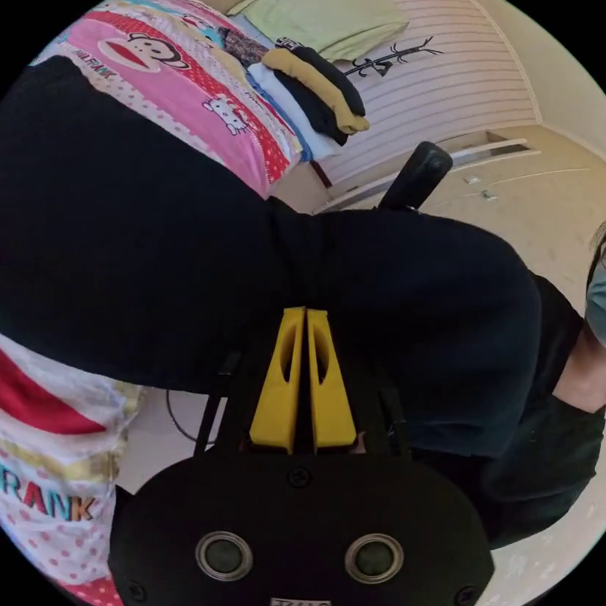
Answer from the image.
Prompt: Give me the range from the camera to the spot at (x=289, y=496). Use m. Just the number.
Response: 0.038

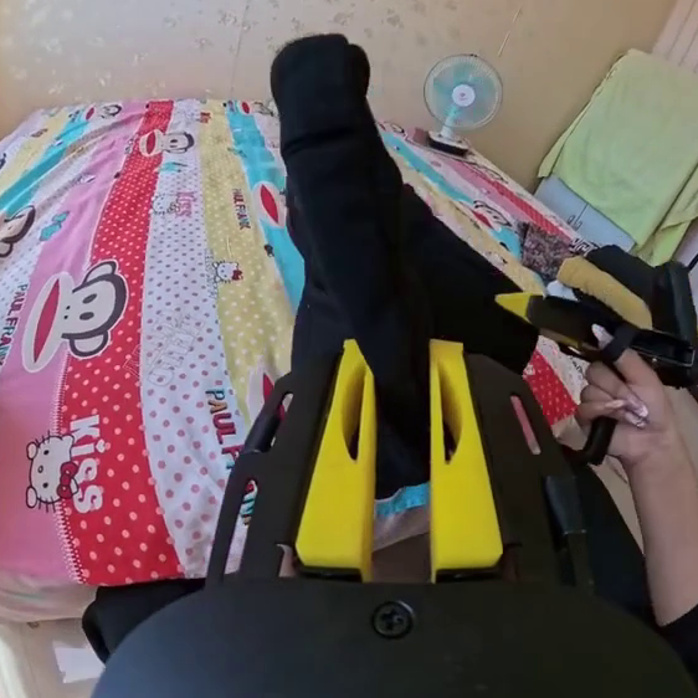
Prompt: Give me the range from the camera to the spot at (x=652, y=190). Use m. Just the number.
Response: 1.205

